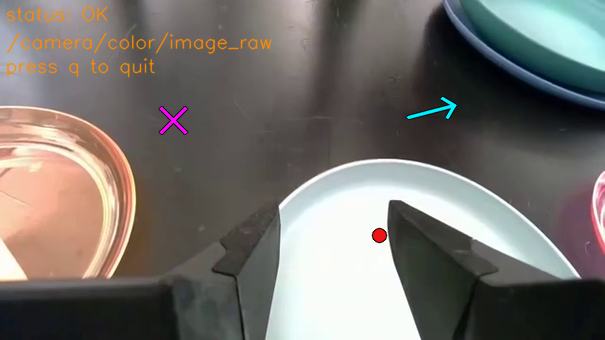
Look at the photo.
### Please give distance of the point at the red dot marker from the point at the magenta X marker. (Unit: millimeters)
I'd say 155 mm.

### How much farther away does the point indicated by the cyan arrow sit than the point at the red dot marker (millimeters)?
75 mm behind.

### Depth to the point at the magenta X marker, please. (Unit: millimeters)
Around 207 mm.

